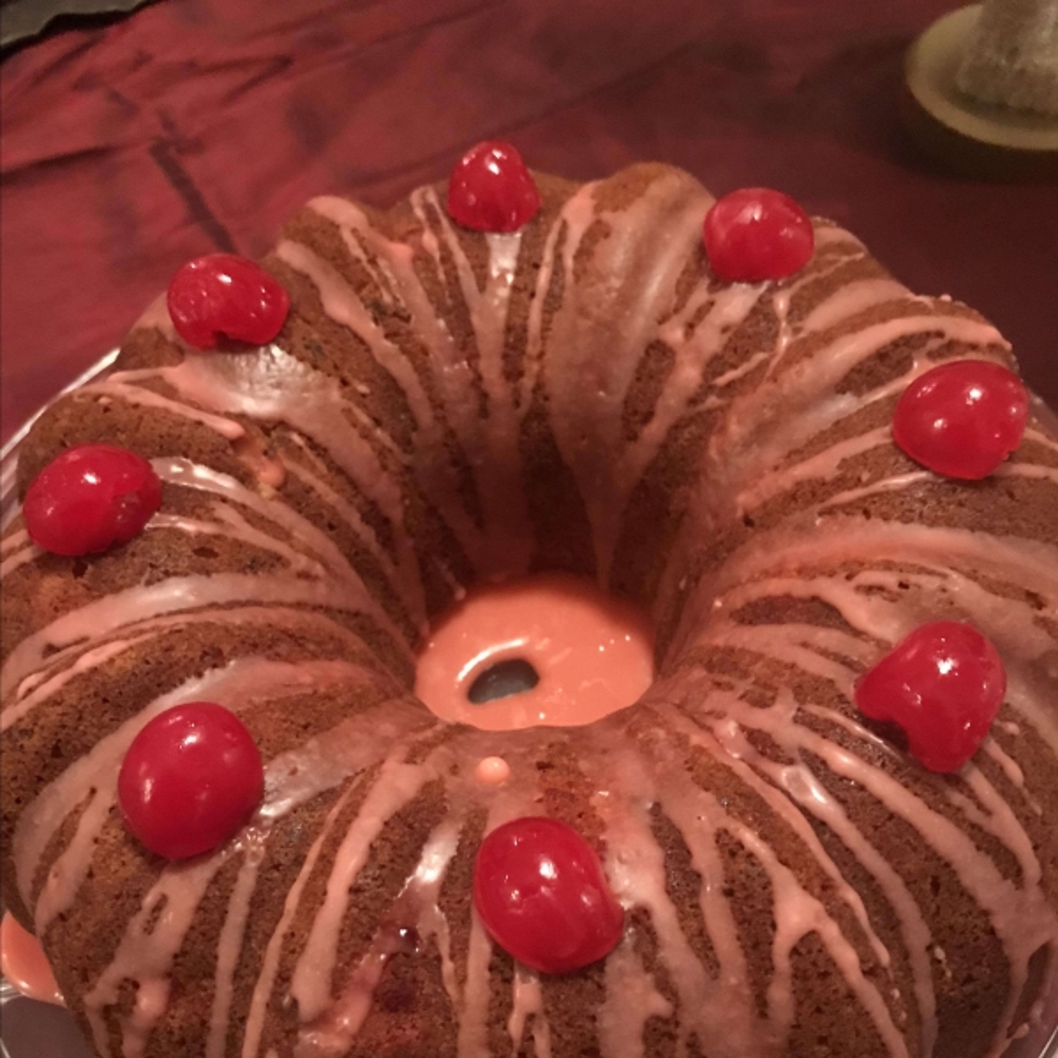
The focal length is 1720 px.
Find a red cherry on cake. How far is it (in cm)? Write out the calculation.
Pixel: (191, 780)
Endpoints: (150, 849), (230, 711)
Apparent size = √((230 - 150)² + (849 - 711)²) = 160 px
Real size ≈ 2.3 cm
Depth = focal length × real size / apparent size = 1720 × 2.3 / 160 = 24.7 cm
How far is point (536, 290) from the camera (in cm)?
30.9
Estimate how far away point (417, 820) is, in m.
0.255
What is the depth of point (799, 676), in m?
0.261
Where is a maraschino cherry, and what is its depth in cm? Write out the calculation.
Pixel: (937, 692)
Endpoints: (910, 752), (968, 625)
Apparent size = √((968 - 910)² + (752 - 625)²) = 140 px
Real size ≈ 2.0 cm
Depth = focal length × real size / apparent size = 1720 × 2.0 / 140 = 24.6 cm
